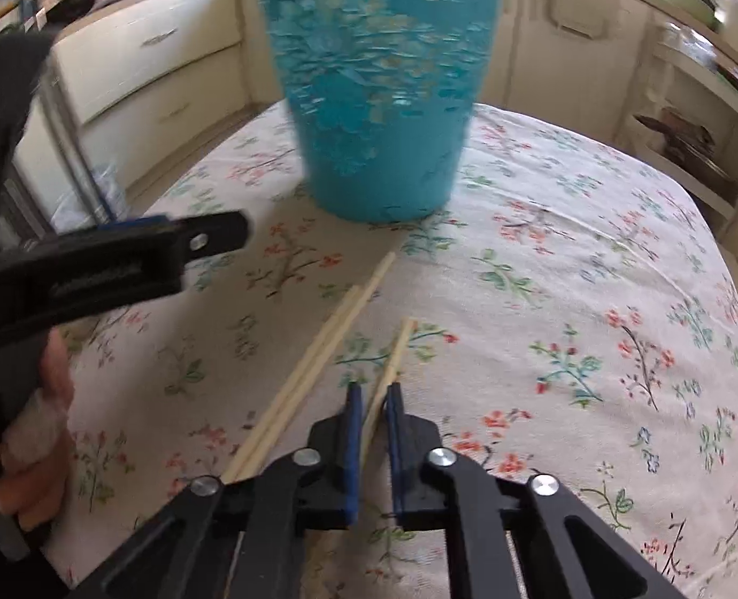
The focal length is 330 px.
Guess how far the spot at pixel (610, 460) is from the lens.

10.0 cm.

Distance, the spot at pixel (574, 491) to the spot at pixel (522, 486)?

6.1 cm.

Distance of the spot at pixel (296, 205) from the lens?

20.2 cm.

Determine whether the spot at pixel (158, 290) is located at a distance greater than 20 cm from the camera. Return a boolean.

False

